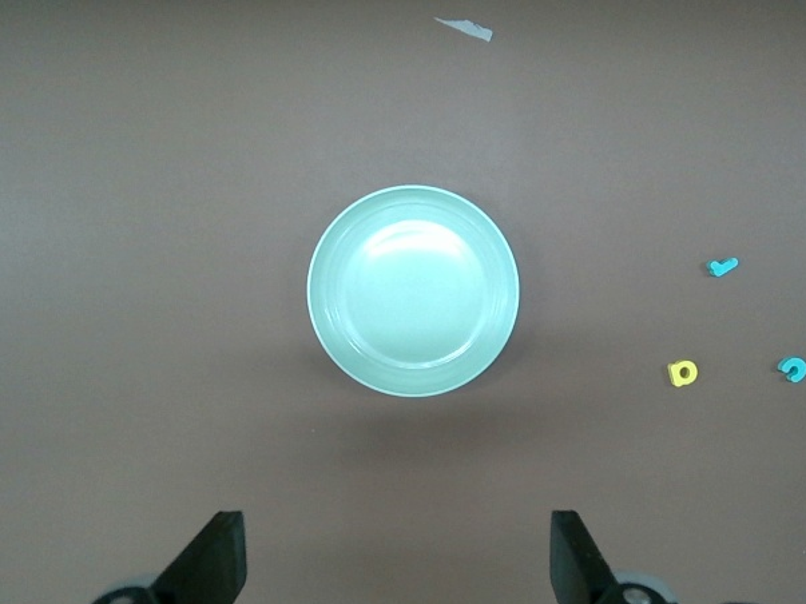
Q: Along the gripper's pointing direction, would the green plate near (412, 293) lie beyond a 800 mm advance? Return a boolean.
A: false
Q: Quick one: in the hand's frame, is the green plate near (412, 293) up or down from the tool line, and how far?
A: up 65 mm
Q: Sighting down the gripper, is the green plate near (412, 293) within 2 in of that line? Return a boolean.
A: false
